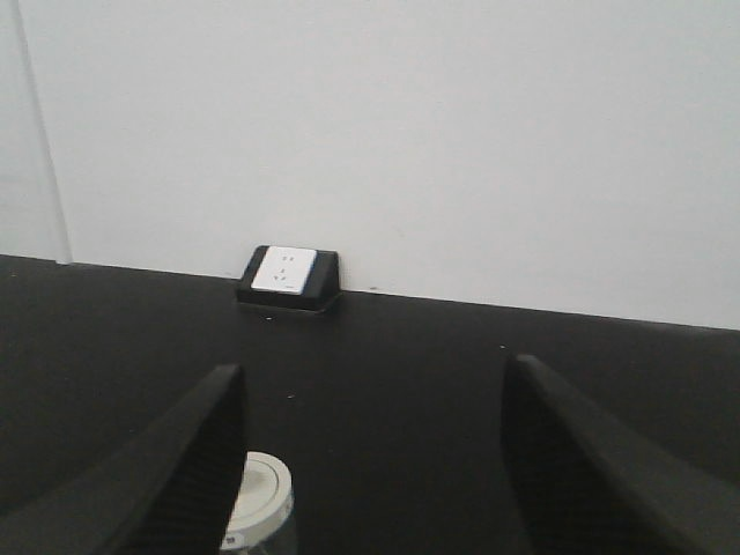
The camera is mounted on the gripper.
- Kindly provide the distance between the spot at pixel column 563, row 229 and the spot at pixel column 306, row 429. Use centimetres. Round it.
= 45
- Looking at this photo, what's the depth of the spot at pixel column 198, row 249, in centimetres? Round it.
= 103
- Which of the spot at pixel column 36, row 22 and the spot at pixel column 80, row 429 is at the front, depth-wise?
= spot at pixel column 80, row 429
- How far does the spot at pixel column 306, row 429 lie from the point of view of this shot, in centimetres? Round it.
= 62
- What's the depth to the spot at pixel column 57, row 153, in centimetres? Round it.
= 105
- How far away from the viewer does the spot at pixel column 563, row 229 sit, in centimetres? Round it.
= 81
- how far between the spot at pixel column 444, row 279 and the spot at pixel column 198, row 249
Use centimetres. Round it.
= 45
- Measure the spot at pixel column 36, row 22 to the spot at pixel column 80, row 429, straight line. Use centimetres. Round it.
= 72
